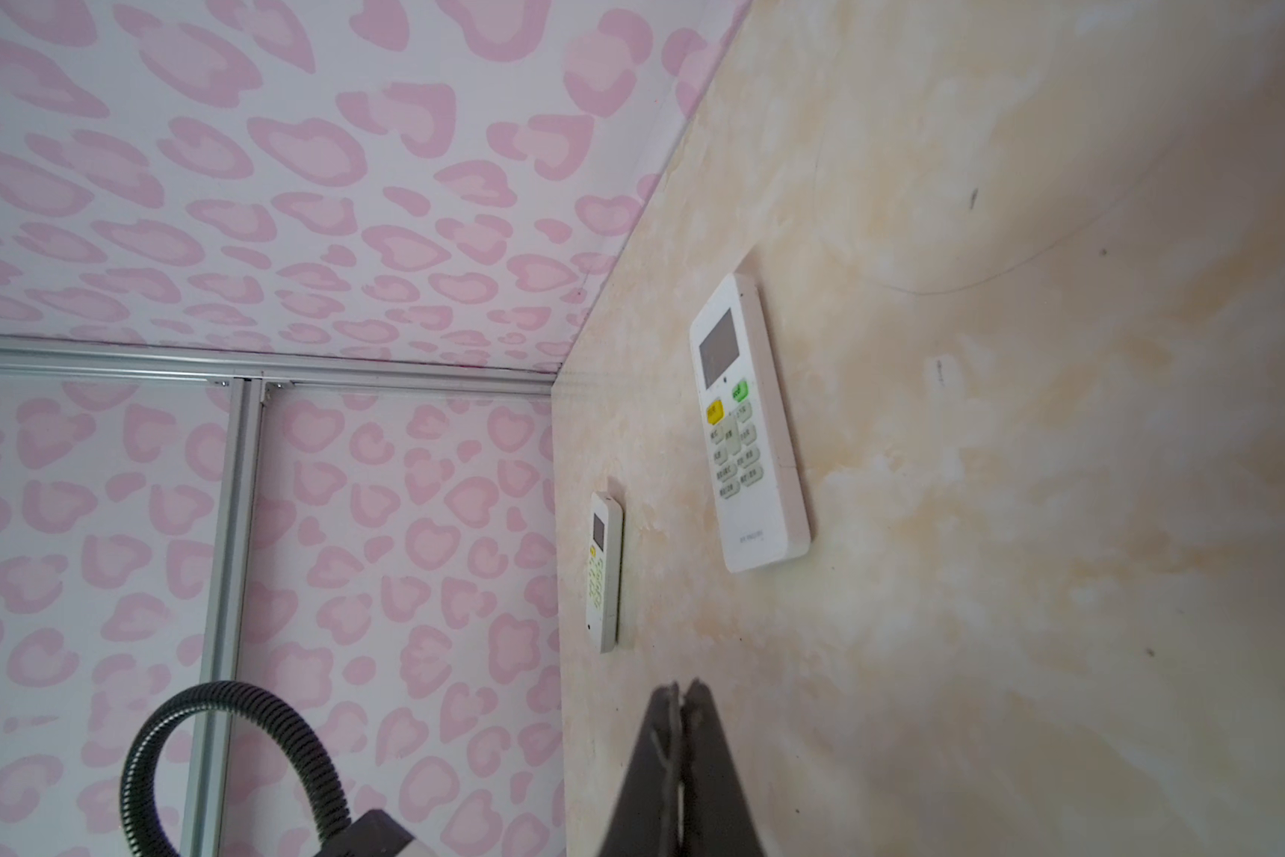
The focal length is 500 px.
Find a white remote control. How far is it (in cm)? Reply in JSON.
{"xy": [742, 408], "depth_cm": 23.2}
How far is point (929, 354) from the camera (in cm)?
16.3
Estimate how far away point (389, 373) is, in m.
0.73
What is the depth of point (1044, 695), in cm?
13.0
